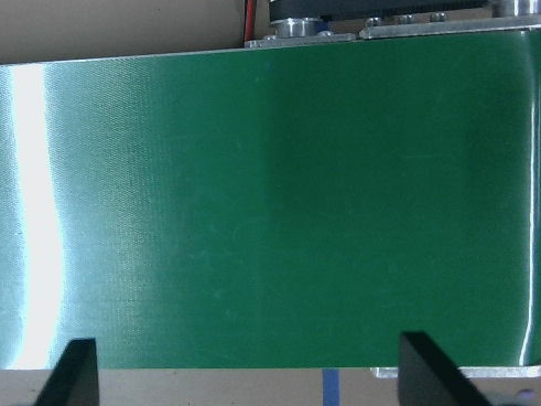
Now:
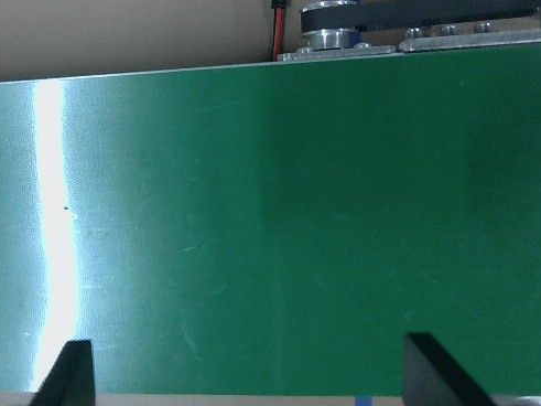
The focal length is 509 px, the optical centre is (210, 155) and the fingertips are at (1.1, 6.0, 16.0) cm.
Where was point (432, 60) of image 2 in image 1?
[389, 47]
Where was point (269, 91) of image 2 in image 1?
[243, 76]
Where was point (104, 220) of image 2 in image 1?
[89, 205]
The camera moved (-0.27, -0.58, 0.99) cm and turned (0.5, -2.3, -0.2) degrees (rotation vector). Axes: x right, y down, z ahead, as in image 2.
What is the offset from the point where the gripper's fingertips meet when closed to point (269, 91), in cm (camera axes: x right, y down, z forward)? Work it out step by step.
Match in image 1: (243, 76)
Lens distortion: small, but the parallax is too slight for a reliable depth
Depth: about 21.9 cm
Right of the camera = (x - centre x) * depth / focal length = (269 - 210) * 21.9 / 509 = 2.5 cm
Down from the camera = (y - centre y) * depth / focal length = (91 - 155) * 21.9 / 509 = -2.8 cm
Offset = (right, down, depth) - fingertips = (2.5, -2.8, 21.9) - (1.1, 6.0, 16.0) = (1.4, -8.8, 5.9) cm
Would the fingertips close on that exact spot? no
